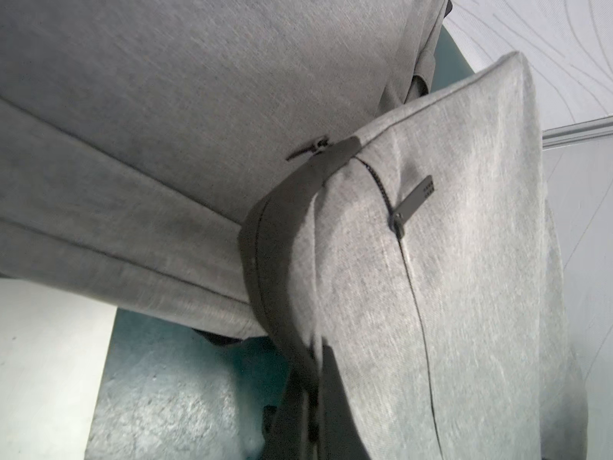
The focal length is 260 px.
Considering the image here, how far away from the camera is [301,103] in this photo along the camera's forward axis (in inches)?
6.55

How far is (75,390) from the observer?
13.6 cm

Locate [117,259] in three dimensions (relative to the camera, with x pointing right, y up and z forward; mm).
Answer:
(-79, -12, 110)

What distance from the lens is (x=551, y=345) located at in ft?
0.953

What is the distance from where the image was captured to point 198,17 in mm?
125

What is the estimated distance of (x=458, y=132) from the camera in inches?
6.14

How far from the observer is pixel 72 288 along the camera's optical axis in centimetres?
10.2

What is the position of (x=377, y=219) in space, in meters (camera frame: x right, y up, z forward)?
(0.033, 0.005, 0.121)

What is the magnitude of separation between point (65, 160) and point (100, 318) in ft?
0.276

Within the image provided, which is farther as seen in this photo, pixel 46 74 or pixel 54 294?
pixel 54 294

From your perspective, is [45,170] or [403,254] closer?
[45,170]

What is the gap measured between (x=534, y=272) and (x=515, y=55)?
7.10 inches

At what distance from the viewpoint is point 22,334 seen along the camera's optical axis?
0.124m

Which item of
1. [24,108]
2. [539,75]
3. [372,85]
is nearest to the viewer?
[24,108]

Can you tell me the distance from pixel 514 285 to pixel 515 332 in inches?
1.69

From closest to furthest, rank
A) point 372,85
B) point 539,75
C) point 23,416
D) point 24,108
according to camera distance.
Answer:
point 24,108 < point 23,416 < point 372,85 < point 539,75

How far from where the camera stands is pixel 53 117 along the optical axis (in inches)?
3.81

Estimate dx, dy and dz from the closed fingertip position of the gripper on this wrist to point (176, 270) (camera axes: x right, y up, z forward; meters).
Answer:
(-0.062, 0.031, 0.025)

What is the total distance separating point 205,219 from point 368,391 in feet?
0.383

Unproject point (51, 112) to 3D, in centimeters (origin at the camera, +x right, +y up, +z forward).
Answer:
(-9.5, 4.1, 9.7)

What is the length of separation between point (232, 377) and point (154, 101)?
0.173 m

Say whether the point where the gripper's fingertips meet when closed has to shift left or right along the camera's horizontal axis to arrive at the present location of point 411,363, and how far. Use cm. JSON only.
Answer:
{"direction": "right", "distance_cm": 5.8}

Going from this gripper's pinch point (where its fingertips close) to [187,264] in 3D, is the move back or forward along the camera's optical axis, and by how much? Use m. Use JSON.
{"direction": "forward", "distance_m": 0.029}

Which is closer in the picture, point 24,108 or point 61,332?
point 24,108

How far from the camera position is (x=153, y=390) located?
6.41 inches

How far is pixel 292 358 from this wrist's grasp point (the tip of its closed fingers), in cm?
2.2
